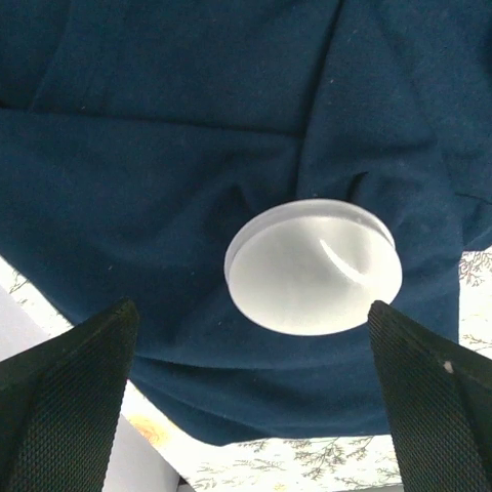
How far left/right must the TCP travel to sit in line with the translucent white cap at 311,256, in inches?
right: 0.8 in
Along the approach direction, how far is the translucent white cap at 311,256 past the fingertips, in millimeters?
14 mm
